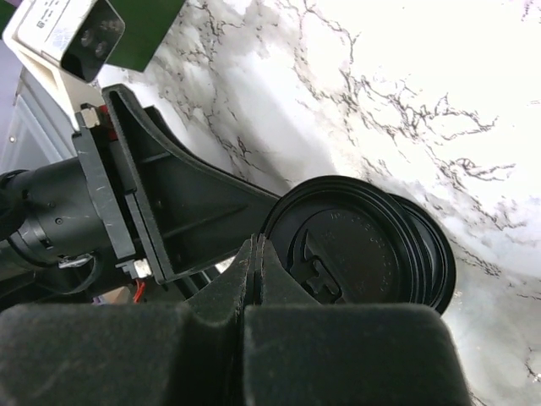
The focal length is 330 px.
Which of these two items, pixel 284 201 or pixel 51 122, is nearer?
pixel 284 201

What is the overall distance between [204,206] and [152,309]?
5.74 inches

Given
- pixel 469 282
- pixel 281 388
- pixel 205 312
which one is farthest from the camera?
pixel 469 282

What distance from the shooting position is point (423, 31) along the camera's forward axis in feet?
0.616

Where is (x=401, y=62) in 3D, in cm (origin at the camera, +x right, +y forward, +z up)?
(7.7, 19.6, 8.5)

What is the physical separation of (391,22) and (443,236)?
0.130 metres

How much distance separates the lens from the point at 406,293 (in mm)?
166

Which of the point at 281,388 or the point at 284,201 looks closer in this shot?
the point at 281,388

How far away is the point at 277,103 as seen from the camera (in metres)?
0.244

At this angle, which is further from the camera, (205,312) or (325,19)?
(325,19)

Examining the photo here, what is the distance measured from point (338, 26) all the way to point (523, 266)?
0.180 metres

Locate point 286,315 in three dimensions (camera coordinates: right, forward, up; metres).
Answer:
(0.001, 0.033, -0.011)

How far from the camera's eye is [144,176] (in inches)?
6.52

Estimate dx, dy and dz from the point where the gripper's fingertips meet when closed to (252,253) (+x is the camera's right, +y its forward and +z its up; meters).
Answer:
(-0.002, -0.022, 0.001)

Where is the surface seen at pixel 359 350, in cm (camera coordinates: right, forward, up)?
(0.8, 3.1, -1.4)

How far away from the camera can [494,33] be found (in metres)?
0.171

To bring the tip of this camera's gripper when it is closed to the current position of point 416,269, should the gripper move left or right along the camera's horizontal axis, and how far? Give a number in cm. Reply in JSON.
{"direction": "right", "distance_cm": 7.9}

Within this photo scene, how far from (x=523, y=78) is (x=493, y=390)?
0.179m

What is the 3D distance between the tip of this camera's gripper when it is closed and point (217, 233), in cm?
4.0

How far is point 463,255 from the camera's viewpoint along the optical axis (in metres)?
0.195

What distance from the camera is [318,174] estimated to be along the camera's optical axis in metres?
0.236

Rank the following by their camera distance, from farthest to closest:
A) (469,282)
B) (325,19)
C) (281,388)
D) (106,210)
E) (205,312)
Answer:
(325,19) > (469,282) > (106,210) > (205,312) > (281,388)

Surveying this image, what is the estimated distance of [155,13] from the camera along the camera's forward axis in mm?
266

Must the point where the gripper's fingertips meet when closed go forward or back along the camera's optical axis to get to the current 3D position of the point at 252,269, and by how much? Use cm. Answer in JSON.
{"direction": "back", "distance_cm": 4.0}

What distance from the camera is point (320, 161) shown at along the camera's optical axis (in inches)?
9.21

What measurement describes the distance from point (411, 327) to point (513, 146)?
0.188 metres

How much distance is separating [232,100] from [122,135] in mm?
126
